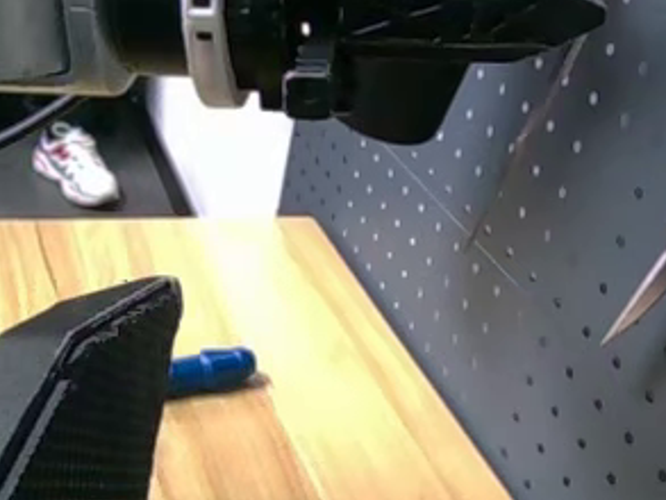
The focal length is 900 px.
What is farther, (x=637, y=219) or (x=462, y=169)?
(x=462, y=169)

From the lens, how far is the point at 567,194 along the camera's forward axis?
1.387 ft

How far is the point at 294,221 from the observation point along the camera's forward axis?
2.320ft

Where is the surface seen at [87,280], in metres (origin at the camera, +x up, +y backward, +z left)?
(-0.019, -0.581, 0.154)

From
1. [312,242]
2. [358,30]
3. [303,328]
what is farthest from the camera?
[312,242]

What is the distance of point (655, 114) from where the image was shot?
1.188ft

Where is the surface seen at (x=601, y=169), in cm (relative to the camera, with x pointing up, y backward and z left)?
(3.7, -39.7, -12.3)

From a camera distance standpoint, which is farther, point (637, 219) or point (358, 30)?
point (637, 219)

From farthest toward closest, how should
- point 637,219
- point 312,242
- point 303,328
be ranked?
1. point 312,242
2. point 303,328
3. point 637,219

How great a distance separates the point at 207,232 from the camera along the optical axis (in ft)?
2.179

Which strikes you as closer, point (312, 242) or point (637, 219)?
point (637, 219)

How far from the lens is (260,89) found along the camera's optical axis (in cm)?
28.5

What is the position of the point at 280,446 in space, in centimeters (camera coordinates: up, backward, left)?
(-10.4, -47.7, 2.6)

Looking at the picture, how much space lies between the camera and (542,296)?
45.0 centimetres

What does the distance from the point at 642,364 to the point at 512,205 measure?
0.398 ft

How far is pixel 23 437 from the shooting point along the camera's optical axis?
2.75 inches

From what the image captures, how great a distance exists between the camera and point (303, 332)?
0.574m

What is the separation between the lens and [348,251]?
0.670 m

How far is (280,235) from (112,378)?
60.0cm

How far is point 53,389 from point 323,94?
0.201 m

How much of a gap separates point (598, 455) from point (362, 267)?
0.271 metres

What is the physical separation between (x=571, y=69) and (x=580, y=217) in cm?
7.0

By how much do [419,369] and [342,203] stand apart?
170 millimetres
